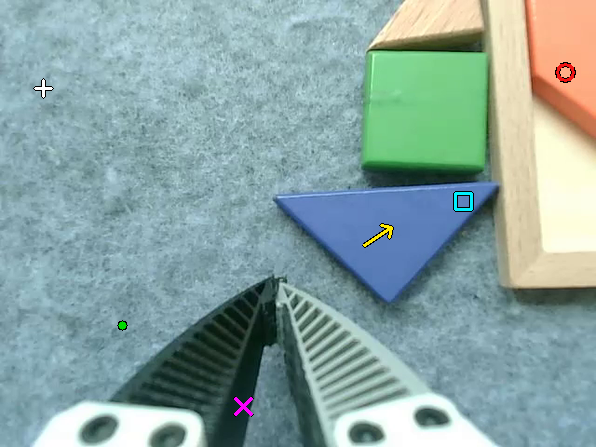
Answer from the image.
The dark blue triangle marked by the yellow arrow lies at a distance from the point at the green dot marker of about 0.087 metres.
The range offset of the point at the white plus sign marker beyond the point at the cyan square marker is 0.021 metres.
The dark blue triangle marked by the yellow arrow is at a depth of 0.116 metres.
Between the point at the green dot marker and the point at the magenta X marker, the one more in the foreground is the point at the magenta X marker.
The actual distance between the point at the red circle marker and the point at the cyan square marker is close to 0.045 metres.
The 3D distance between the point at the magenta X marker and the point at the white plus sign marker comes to 0.117 metres.
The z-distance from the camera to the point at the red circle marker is 0.115 metres.
